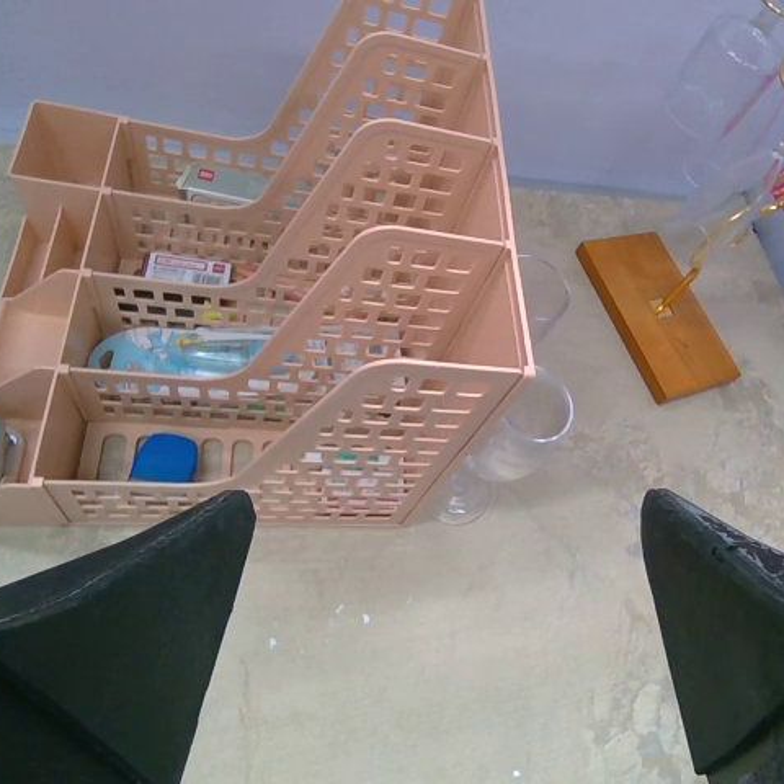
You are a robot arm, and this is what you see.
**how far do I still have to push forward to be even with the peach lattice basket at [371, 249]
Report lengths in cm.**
Approx. 20.8 cm

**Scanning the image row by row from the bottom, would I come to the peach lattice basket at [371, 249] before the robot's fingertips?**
No

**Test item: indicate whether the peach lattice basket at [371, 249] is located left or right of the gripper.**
Left

